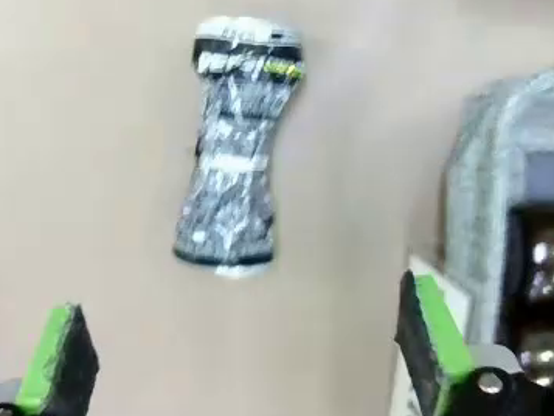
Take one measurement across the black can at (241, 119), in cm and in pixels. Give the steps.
Actual size ≈ 12.8 cm
Endpoints: (226, 277), (252, 17)
Size in pixels = √((252 - 226)² + (277 - 17)²) = 261 px
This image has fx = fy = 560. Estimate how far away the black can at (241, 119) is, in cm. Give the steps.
Distance = focal length · actual size / size in pixels = 560 · 12.8 / 261 = 27.5 cm
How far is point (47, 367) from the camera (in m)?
0.112
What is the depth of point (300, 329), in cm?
32.3
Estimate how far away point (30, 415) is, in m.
0.096
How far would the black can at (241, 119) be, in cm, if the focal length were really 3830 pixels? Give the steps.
Distance = focal length · actual size / size in pixels = 3830 · 12.8 / 261 = 187.8 cm
